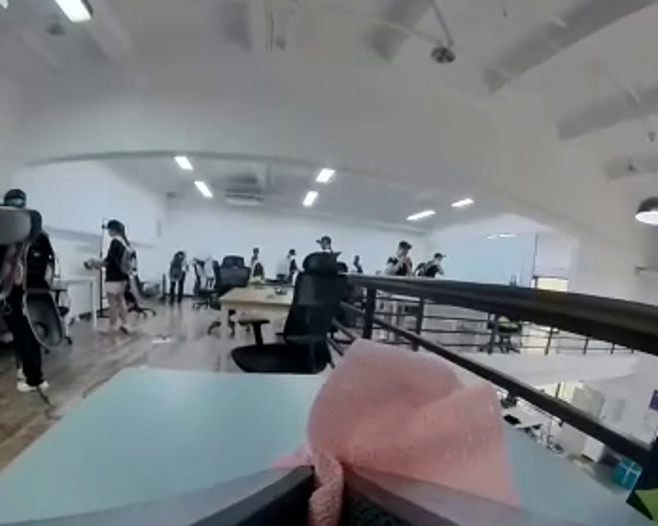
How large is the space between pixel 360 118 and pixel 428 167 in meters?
1.019

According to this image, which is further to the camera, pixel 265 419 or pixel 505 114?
pixel 505 114

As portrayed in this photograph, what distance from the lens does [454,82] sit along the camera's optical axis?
3508 millimetres

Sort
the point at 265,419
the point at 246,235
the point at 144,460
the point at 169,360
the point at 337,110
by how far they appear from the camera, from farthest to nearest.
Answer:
the point at 246,235
the point at 337,110
the point at 169,360
the point at 265,419
the point at 144,460

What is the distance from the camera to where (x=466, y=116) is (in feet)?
11.879

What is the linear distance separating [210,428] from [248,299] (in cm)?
189.9

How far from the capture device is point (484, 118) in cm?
369.1

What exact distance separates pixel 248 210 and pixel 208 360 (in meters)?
3.927

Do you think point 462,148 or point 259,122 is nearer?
point 259,122

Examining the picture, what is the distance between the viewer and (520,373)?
3.549 meters

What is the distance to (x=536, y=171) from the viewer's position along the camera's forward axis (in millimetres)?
3932

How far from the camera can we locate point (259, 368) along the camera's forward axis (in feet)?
5.320

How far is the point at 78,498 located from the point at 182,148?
3.339 metres

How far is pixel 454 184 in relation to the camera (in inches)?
142.93

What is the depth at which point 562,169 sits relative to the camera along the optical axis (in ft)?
13.305

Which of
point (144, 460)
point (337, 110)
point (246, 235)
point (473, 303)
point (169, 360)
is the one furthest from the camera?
point (246, 235)

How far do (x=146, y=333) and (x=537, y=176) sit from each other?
6.253 meters

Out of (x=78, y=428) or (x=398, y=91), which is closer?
(x=78, y=428)

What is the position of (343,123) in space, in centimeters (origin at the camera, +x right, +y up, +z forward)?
(16.6, 161.0, 326.0)

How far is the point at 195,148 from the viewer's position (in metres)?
2.904

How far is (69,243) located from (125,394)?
193.85 inches

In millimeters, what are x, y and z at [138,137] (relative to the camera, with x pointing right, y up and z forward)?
(-2017, 1449, 2745)

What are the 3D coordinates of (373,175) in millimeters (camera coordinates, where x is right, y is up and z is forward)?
(530, 1064, 3454)
